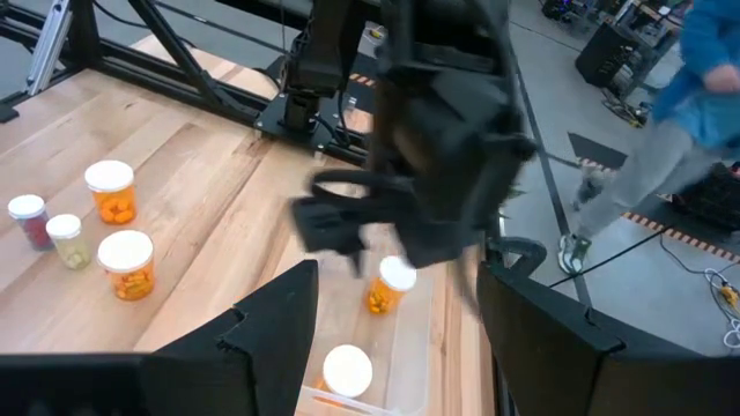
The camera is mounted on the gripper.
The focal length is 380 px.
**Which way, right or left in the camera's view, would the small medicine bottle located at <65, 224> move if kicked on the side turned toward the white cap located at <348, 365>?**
Left

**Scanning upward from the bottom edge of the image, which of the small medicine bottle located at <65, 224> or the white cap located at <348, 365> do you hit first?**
The white cap

